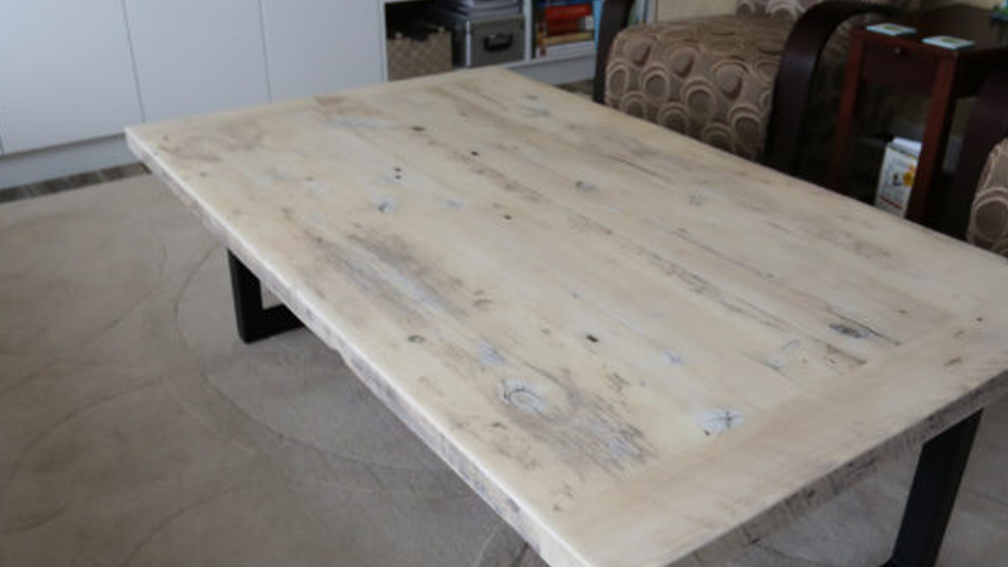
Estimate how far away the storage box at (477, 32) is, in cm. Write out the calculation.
Endpoints: (429, 18), (525, 18)
Real span ≈ 35.7 cm
Span in pixels = 525 - 429 = 96 px
Focal length ≈ 910 px
Depth = focal length * real span / span in pixels = 910 * 35.7 / 96 = 338.4 cm
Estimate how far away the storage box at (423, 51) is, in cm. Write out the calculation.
Endpoints: (386, 53), (452, 53)
Real span ≈ 23.7 cm
Span in pixels = 452 - 386 = 66 px
Depth = focal length * real span / span in pixels = 910 * 23.7 / 66 = 326.8 cm
